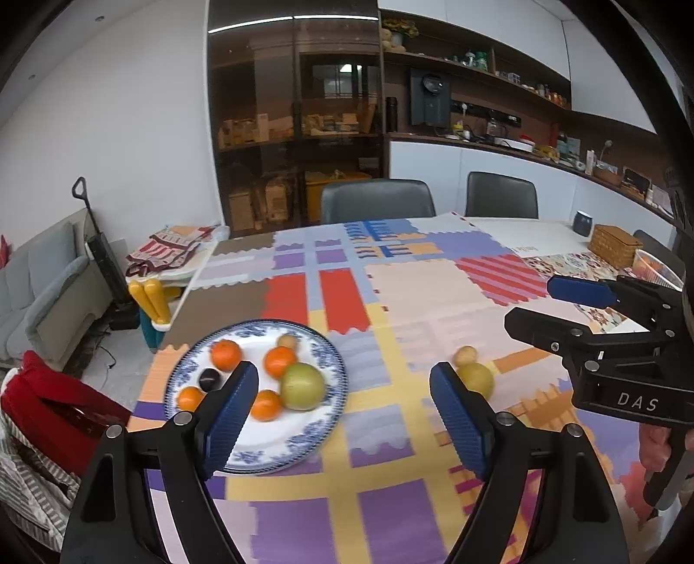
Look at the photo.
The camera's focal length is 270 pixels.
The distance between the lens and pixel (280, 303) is 423 mm.
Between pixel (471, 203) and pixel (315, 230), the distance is 649 mm.
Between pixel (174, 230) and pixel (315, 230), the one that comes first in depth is pixel (315, 230).
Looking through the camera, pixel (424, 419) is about 245 mm away.
